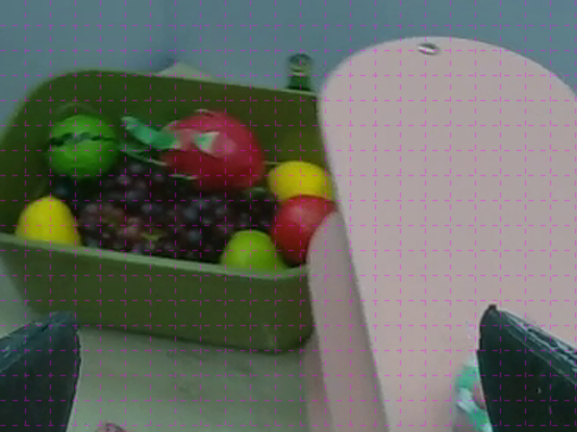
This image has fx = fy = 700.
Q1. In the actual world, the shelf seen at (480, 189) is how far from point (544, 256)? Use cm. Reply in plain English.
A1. I get 5.7 centimetres.

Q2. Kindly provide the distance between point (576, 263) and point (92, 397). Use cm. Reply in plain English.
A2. Roughly 51.2 centimetres.

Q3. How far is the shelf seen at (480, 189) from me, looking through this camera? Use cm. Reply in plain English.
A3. That's 41.4 centimetres.

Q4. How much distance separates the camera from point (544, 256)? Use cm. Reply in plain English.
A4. 37.9 centimetres, roughly.

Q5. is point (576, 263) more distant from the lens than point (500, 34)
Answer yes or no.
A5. No

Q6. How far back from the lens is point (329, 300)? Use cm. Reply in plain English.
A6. It's about 56.0 centimetres away.

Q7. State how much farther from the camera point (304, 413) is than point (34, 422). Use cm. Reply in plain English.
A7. About 58.4 centimetres.

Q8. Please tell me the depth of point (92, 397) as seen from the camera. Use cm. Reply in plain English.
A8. It's roughly 70.5 centimetres from the lens.

